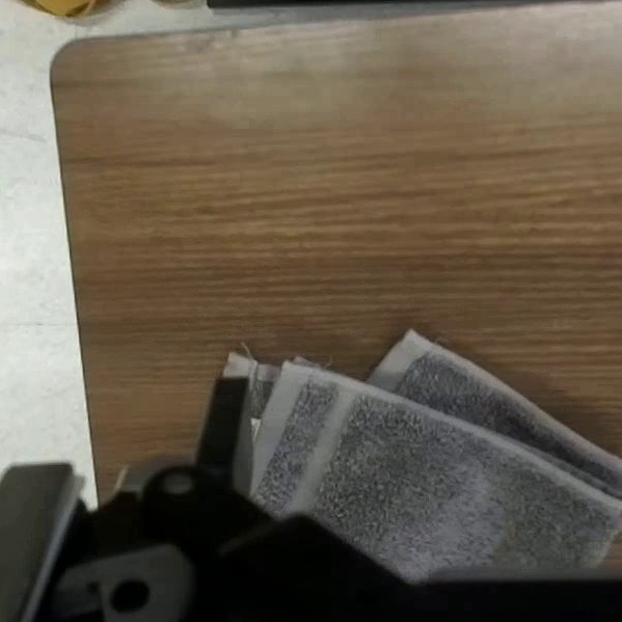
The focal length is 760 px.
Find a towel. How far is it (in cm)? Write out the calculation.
Position in the image: (434, 464)
Endpoints: (228, 366), (607, 550)
Size in pixels = √((607 − 228)² + (550 − 366)²) = 421 px
True size ≈ 20.8 cm
Depth = focal length × true size / size in pixels = 760 × 20.8 / 421 = 37.5 cm
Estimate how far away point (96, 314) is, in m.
0.368
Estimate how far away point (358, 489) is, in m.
0.377
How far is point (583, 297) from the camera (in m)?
0.360
